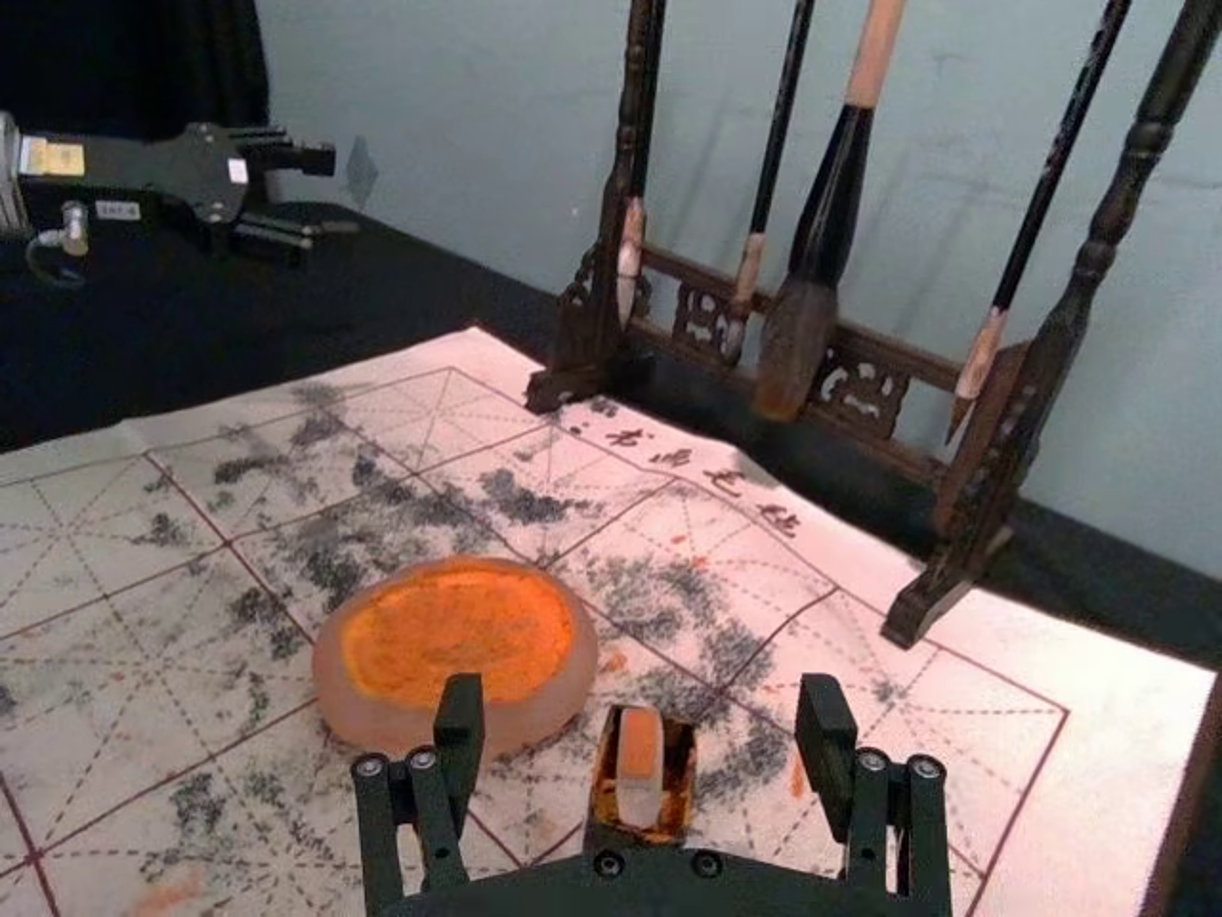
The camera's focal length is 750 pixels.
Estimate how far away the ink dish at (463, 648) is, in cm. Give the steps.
Physical span ≈ 10.3 cm
Opposite edges: (314, 648), (596, 665)
Apparent span = √((596 - 314)² + (665 - 648)²) = 283 px
Depth = focal length × physical span / apparent span = 750 × 10.3 / 283 = 27.3 cm
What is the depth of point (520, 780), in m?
0.251
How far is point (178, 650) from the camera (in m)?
0.282
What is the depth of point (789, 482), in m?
0.422
